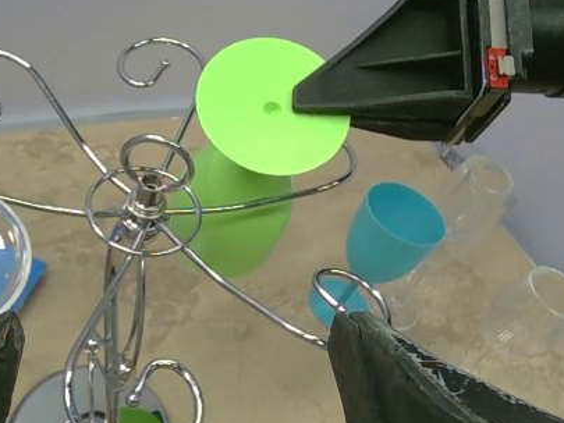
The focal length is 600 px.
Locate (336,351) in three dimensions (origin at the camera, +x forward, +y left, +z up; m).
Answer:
(0.154, -0.013, -0.036)

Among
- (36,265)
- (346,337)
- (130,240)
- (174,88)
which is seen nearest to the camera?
(346,337)

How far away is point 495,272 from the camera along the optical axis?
2.782 feet

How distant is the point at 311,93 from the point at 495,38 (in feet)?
0.272

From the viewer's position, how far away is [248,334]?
64.3cm

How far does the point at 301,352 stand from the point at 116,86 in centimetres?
43.0

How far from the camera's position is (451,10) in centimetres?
29.1

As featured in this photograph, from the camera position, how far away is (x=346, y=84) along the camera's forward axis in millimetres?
286

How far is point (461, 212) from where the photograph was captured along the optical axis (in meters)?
0.673

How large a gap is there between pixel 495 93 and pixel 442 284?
55.8cm

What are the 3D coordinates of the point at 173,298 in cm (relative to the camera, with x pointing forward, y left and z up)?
(64.1, 11.9, -9.5)

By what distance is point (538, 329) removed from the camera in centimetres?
58.3

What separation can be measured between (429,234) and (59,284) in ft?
1.248

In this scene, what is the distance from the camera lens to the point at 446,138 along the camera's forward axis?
12.25 inches

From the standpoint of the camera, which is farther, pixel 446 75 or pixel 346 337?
pixel 446 75

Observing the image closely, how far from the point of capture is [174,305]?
0.635m

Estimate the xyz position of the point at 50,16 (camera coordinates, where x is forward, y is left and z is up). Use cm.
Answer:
(67.0, 26.7, 22.6)

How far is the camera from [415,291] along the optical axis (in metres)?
0.770

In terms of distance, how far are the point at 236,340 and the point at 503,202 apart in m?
0.315

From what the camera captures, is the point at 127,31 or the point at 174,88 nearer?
the point at 127,31

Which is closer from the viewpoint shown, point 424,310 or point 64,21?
point 64,21

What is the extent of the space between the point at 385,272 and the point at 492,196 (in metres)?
0.141

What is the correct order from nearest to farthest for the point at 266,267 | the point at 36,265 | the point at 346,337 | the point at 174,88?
the point at 346,337, the point at 36,265, the point at 266,267, the point at 174,88
